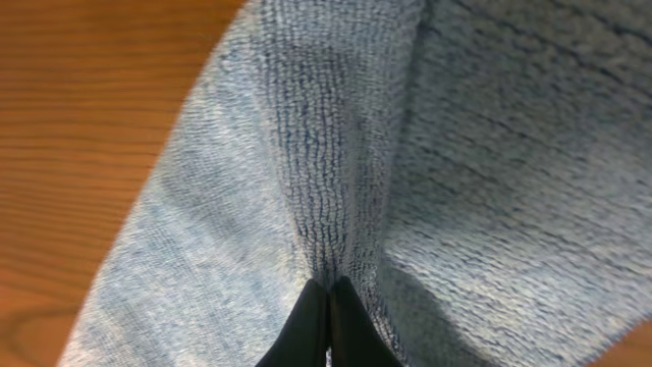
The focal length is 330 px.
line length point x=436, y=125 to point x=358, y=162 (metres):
0.025
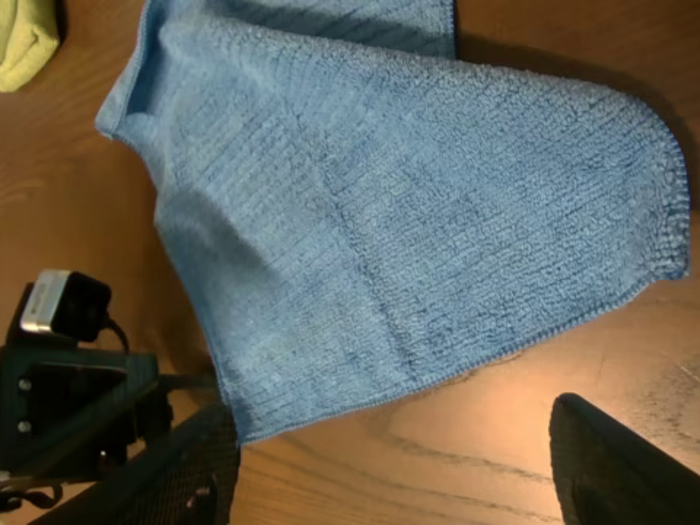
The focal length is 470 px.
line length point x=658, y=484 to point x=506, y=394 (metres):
0.157
